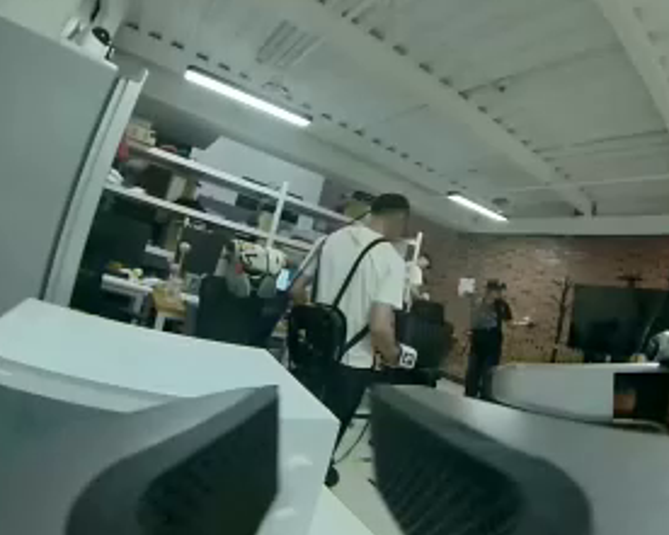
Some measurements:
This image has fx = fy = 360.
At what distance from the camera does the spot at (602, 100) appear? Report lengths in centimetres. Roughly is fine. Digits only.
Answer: 225
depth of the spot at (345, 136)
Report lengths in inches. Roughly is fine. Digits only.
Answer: 161
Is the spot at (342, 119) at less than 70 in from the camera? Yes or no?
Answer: No
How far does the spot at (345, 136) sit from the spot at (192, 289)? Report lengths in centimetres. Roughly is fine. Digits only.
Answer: 249
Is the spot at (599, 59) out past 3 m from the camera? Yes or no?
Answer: No
